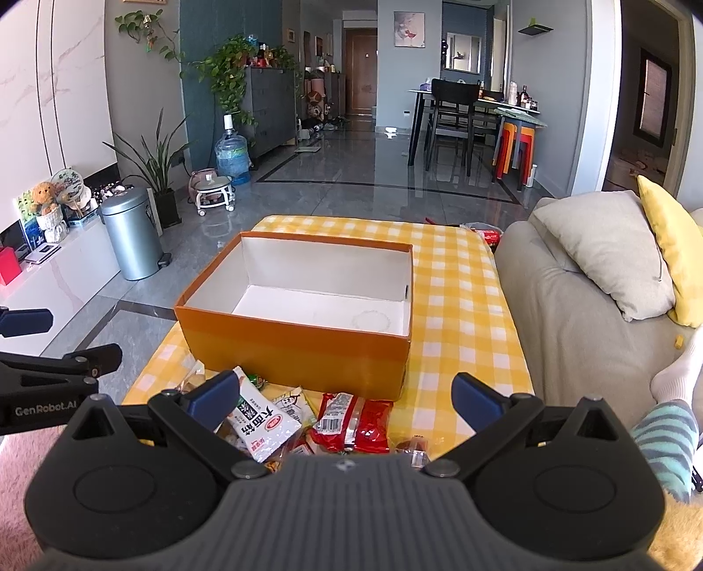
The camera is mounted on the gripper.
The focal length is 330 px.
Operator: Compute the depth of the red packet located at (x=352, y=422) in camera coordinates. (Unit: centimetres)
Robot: 31.0 centimetres.
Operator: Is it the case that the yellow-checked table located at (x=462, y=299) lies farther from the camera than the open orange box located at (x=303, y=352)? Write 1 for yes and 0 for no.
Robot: 1
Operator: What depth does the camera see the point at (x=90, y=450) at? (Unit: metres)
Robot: That's 0.049 metres.
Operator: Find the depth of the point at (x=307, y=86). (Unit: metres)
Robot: Close to 4.087 metres.
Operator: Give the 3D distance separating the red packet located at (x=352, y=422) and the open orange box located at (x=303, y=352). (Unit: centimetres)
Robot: About 9.9 centimetres, straight-line.
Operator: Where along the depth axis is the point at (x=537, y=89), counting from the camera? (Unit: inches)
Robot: It's roughly 87.4 inches from the lens.
